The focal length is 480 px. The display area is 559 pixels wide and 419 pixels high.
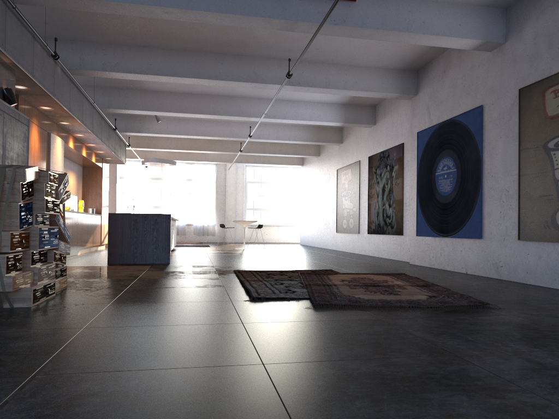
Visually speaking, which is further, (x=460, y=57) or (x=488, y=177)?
(x=460, y=57)

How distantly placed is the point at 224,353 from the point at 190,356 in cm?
19

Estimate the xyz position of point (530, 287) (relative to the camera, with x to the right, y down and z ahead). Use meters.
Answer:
(2.93, 0.85, 6.14)

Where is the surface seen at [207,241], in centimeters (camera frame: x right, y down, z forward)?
(-442, 102, 2300)

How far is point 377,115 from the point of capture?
41.5 feet

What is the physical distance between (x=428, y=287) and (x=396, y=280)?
816 mm

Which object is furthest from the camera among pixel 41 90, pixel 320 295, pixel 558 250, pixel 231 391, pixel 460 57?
pixel 460 57

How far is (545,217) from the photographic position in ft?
20.4

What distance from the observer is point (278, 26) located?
6601 mm

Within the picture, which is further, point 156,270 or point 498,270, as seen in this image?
point 156,270

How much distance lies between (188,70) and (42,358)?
728 cm

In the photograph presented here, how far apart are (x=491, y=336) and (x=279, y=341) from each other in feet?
4.71

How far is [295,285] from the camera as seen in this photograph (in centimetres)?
583

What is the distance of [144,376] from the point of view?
7.51 feet

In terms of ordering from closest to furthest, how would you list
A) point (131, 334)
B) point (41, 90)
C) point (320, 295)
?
point (131, 334), point (320, 295), point (41, 90)

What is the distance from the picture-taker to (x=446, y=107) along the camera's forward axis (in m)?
8.73

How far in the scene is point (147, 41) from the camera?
849 cm

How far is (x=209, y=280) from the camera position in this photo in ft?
21.1

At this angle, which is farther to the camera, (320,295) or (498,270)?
(498,270)

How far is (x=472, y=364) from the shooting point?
256 centimetres

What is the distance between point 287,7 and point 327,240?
37.5 ft

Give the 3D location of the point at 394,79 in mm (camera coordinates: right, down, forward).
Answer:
(1923, -2857, 9811)

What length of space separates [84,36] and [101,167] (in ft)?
21.6
